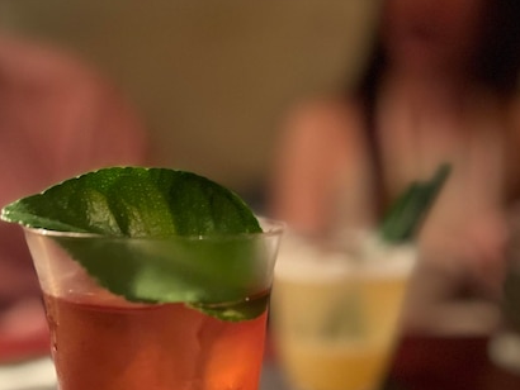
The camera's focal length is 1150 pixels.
Does the small green leaf at pixel (156, 220) fit in 19 millimeters of space side to side?
A. Yes
B. No

B

Estimate the physical length of the glass rim at pixel (265, 233) from the picture.
A. 20 millimeters
B. 81 millimeters
C. 40 millimeters
D. 165 millimeters

B

Need depth of the small green leaf at pixel (156, 220) from the camera.
A. 1486 millimeters
B. 914 millimeters
C. 562 millimeters
D. 345 millimeters

D

Please compare the glass rim at pixel (265, 233) and the yellow drink at pixel (338, 319) and say which is nearer to the camera.
A. the glass rim
B. the yellow drink

A

